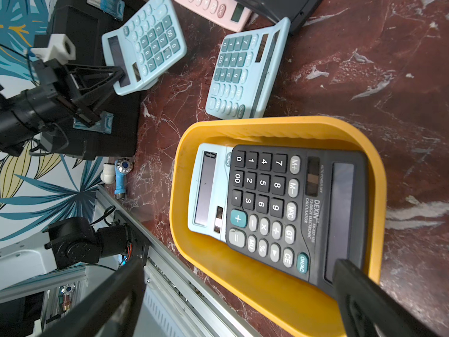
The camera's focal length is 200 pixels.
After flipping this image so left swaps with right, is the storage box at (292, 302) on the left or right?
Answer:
left
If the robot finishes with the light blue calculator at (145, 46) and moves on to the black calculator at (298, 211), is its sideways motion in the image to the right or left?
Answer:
right
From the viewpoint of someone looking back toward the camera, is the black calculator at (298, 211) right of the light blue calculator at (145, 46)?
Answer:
no
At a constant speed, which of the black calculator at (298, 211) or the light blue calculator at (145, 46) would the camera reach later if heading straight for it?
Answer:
the light blue calculator
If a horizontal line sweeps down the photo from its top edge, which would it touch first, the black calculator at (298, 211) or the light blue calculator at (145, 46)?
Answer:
the light blue calculator
